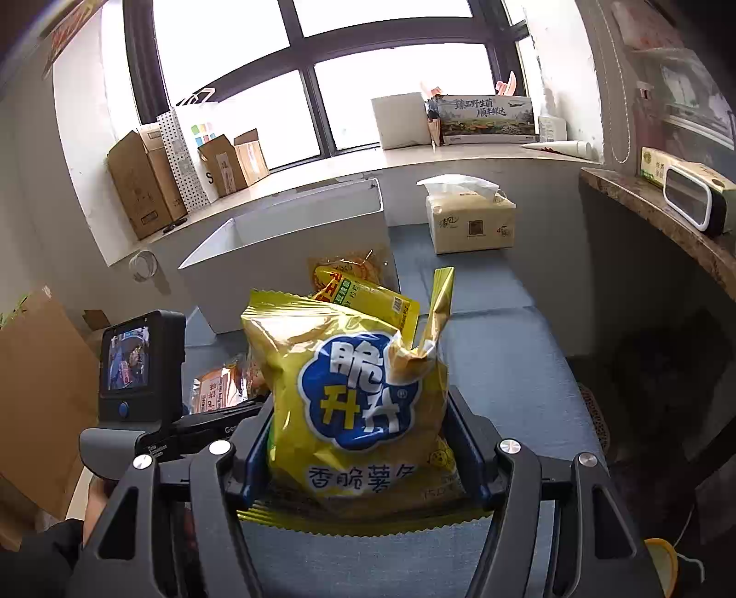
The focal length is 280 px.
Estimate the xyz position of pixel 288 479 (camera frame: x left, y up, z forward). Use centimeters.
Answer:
(2.3, -5.0, 7.6)

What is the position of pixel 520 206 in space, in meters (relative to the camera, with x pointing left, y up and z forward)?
(-0.327, 0.232, 0.489)

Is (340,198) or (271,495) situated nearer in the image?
(271,495)

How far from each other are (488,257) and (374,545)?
400 mm

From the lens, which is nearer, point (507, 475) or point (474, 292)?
point (507, 475)

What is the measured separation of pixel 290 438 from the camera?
75 mm

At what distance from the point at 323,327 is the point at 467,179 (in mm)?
388

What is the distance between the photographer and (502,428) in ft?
0.647

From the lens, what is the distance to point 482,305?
316mm

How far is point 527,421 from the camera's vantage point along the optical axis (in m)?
0.193

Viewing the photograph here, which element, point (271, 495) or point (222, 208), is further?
point (222, 208)

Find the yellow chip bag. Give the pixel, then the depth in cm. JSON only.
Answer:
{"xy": [354, 395], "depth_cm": 8.1}

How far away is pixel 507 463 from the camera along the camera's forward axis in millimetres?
65

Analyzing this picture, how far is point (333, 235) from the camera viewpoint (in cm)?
30.5

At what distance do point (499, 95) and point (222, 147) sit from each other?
87.3 cm

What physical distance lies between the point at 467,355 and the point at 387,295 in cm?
10.8

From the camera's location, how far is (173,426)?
0.136 metres

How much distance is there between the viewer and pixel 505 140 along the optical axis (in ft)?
2.090
